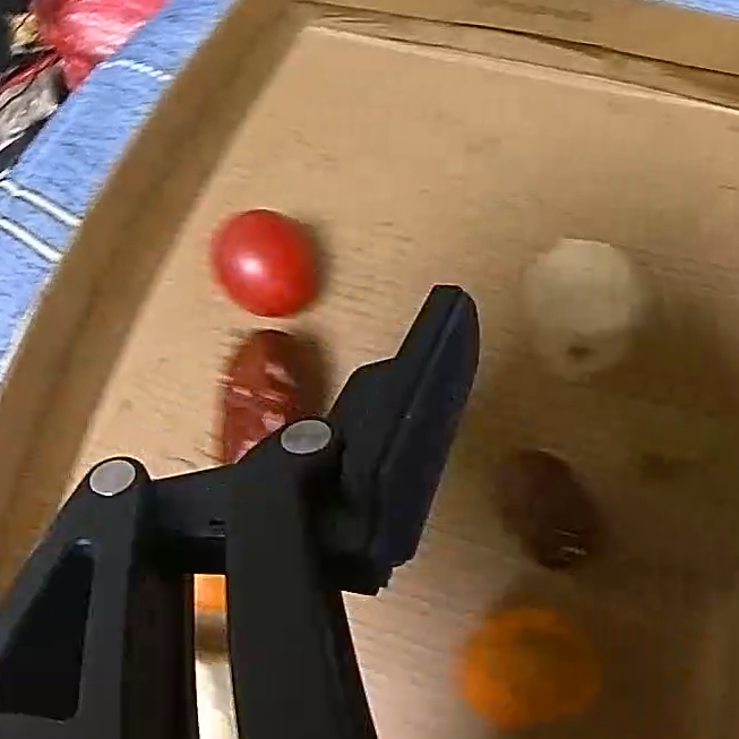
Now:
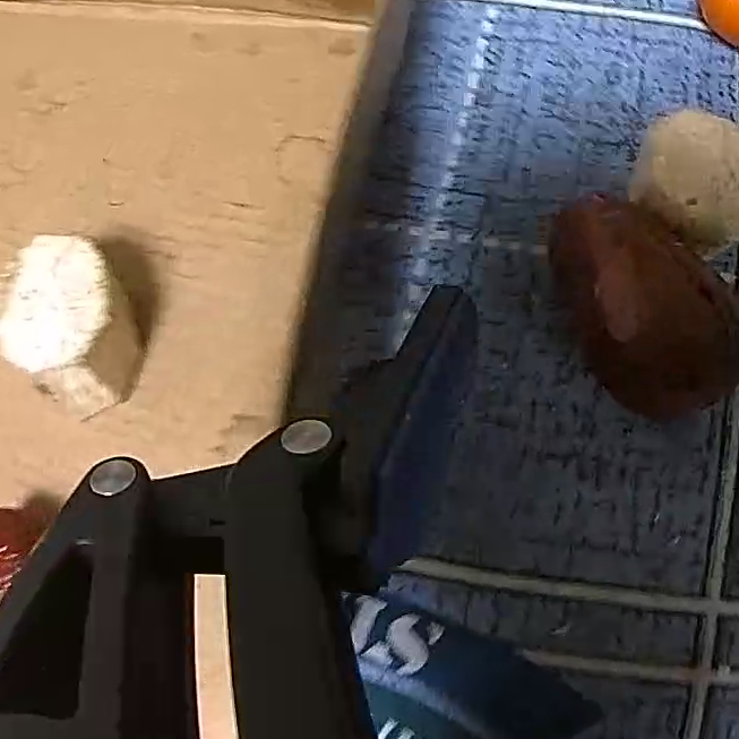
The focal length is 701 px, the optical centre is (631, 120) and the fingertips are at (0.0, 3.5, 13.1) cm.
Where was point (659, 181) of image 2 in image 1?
out of view
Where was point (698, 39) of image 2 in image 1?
out of view
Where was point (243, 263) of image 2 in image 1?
[705, 276]
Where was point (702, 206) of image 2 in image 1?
out of view
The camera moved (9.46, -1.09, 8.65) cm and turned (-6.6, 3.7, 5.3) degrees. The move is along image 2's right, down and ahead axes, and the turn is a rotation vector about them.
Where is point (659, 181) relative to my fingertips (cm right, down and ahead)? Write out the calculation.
In image 1: out of view, so can't triangulate
Estimated depth: about 13.6 cm
Right of the camera = (x - centre x) * depth / focal length = (659 - 631) * 13.6 / 701 = 0.5 cm
Down from the camera = (y - centre y) * depth / focal length = (181 - 120) * 13.6 / 701 = 1.2 cm
Offset = (right, down, depth) - fingertips = (0.5, 1.2, 13.6) - (0.0, 3.5, 13.1) = (0.5, -2.3, 0.5) cm
Is that point where the fingertips would close? no
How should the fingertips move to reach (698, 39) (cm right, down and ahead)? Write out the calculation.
In image 1: out of view, so can't triangulate
Estimated depth: about 18.4 cm
Right of the camera = (x - centre x) * depth / focal length = (698 - 631) * 18.4 / 701 = 1.8 cm
Down from the camera = (y - centre y) * depth / focal length = (39 - 120) * 18.4 / 701 = -2.1 cm
Offset = (right, down, depth) - fingertips = (1.8, -2.1, 18.4) - (0.0, 3.5, 13.1) = (1.8, -5.6, 5.3) cm
Is that point where the fingertips would close? no
